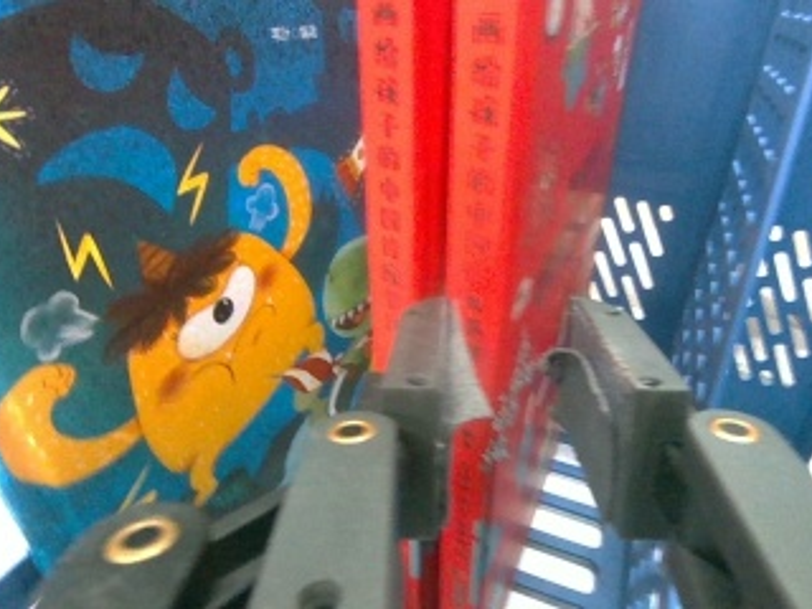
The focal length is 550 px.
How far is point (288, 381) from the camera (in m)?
0.217
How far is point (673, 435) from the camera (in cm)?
7.6
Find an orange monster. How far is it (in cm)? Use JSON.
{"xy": [138, 293], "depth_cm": 14.8}
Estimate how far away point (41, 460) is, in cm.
13.4
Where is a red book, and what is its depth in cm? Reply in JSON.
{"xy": [518, 191], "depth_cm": 8.3}
